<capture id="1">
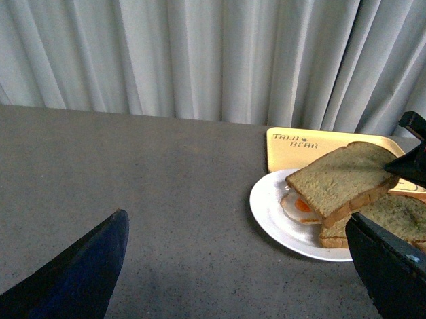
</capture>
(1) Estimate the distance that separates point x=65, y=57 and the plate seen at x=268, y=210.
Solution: ~26.4 inches
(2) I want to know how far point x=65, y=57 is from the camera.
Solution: ~28.5 inches
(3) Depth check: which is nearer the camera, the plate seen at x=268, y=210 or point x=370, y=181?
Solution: point x=370, y=181
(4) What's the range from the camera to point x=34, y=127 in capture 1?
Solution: ~28.6 inches
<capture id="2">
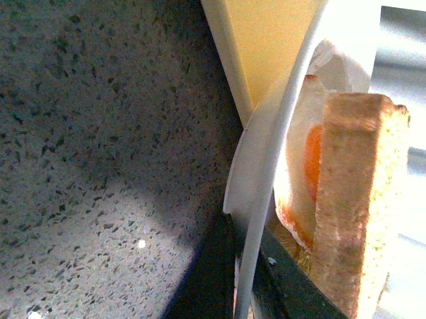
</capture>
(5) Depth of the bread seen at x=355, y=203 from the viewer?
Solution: ~4.0 inches
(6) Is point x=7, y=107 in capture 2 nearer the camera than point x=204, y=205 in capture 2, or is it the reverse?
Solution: point x=7, y=107 in capture 2
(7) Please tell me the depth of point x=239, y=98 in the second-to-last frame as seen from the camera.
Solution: ~27.1 inches
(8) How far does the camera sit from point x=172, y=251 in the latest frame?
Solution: ~5.2 inches
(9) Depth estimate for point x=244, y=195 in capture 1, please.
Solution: ~19.1 inches
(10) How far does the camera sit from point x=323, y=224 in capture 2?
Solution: ~4.2 inches
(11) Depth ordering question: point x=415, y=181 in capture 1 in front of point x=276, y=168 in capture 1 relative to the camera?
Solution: yes
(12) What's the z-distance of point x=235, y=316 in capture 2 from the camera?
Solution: ~2.8 inches
